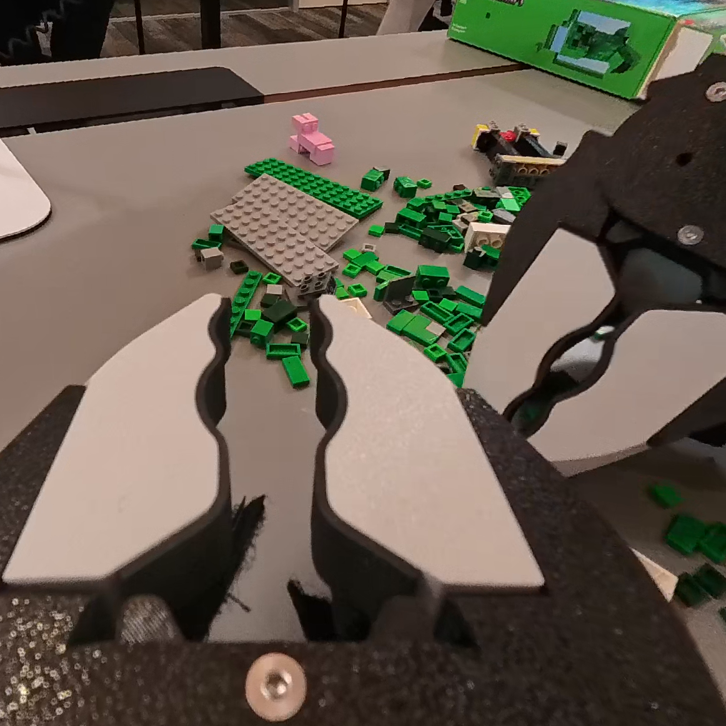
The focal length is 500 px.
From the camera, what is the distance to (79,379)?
19.8 centimetres

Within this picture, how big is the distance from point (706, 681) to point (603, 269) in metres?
0.135

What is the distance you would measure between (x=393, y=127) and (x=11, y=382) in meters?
0.374

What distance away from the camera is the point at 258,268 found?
0.273 metres

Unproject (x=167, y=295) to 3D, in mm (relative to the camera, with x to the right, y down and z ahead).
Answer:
(-104, -36, 244)

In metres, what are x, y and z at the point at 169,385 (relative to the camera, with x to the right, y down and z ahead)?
(-0.037, 0.004, 0.089)

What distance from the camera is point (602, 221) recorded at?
177 millimetres

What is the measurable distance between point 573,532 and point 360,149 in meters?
0.382

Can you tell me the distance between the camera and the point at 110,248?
0.861 ft

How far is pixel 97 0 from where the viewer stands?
128.6 centimetres

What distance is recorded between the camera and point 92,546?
0.062 m

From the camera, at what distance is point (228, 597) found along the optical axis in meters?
0.156

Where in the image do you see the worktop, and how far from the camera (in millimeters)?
(92, 322), 222 millimeters

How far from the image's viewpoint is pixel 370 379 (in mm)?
99
